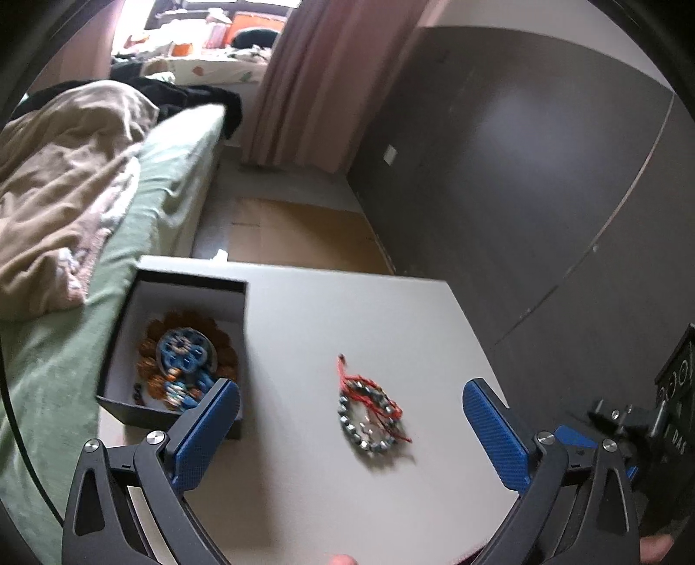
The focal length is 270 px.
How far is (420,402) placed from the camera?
10.00 inches

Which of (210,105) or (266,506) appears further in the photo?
(210,105)

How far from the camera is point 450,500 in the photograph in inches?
7.42

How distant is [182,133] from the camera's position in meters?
0.50

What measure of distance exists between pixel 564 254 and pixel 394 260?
28.74 inches

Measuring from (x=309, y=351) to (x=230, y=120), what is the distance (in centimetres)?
115.4

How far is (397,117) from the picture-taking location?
1.10m

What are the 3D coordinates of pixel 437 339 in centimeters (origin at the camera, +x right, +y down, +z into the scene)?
(10.9, 4.7, 32.0)

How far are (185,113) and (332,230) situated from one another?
0.81m

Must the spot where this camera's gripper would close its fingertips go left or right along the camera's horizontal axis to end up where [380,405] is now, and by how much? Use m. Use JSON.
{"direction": "right", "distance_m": 0.028}

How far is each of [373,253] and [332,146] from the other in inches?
28.94

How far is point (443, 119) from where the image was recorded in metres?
0.82

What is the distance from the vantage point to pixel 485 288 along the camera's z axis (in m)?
0.70

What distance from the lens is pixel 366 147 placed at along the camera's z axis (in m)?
1.38

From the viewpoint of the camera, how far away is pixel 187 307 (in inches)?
7.96

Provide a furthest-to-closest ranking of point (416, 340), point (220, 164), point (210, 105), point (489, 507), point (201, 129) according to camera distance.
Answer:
point (220, 164)
point (210, 105)
point (201, 129)
point (416, 340)
point (489, 507)

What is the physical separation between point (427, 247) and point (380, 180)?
52.3cm

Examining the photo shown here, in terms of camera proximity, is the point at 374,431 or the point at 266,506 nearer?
the point at 266,506

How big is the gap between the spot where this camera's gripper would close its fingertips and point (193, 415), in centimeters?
7.8

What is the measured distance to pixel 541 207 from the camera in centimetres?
52.7

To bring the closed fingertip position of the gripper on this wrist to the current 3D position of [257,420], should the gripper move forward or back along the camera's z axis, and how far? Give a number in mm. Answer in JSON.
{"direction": "forward", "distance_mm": 59}

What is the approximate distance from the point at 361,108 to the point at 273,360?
1.47m

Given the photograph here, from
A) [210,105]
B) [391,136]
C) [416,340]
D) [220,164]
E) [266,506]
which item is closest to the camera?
[266,506]

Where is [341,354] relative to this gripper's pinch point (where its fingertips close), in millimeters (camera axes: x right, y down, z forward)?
(-8, 17, 127)

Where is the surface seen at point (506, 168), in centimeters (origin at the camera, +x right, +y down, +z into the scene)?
(45.9, -39.1, 61.3)

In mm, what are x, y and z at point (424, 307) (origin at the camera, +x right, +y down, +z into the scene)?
(100, 7, 351)
